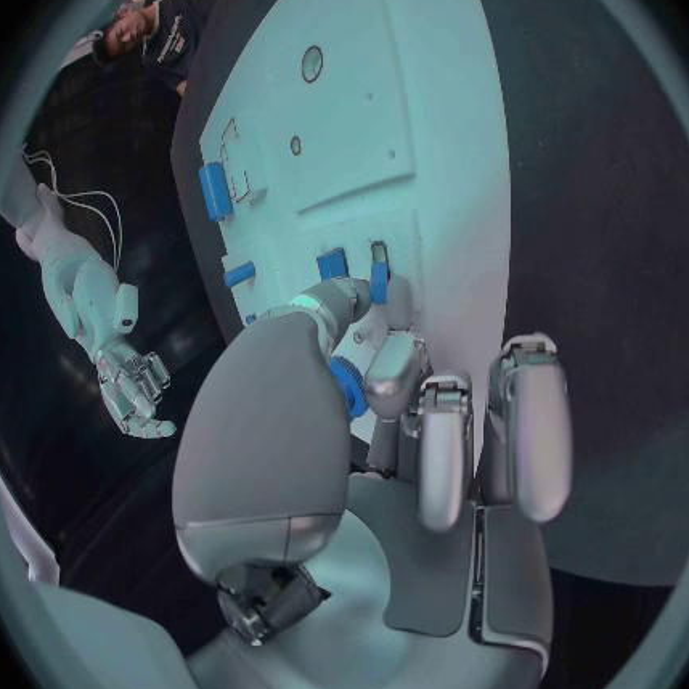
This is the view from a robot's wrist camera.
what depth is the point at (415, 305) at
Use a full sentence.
The image puts the point at (415, 305) at a depth of 133 millimeters.
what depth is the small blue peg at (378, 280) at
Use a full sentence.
The camera is separated from the small blue peg at (378, 280) by 128 millimeters.
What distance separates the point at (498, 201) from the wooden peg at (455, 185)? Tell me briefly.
There isn't a wooden peg in this view.
